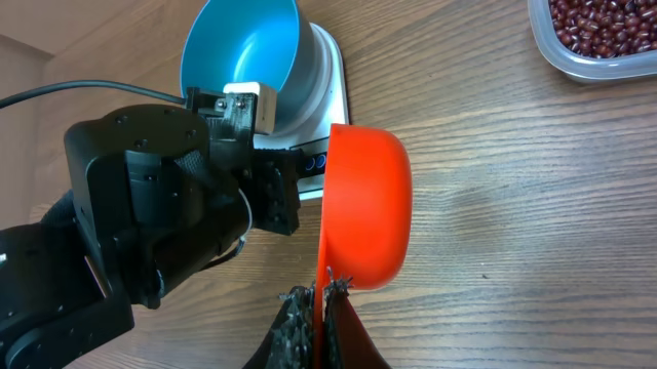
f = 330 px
- I'm wondering how far the point at (449, 149) is from the point at (425, 177). Report lengths in m.
- 0.035 m
- Guess how far the point at (361, 334) is from the lens. Report lengths in m.
- 0.065 m
- Looking at this photo, what's the depth of the point at (610, 259)? Report lengths in m.
- 0.251 m
- Tell which is farther away: the point at (569, 41) or the point at (449, 149).
- the point at (449, 149)
- At what distance from the camera does the point at (73, 35) appear? Report lengths in m.
- 0.743 m
- how far away is the point at (73, 35) from the point at (192, 220)
Report lengths in m.
- 0.809 m
- The point at (192, 220) closer than 0.3 m to the lens?
- yes
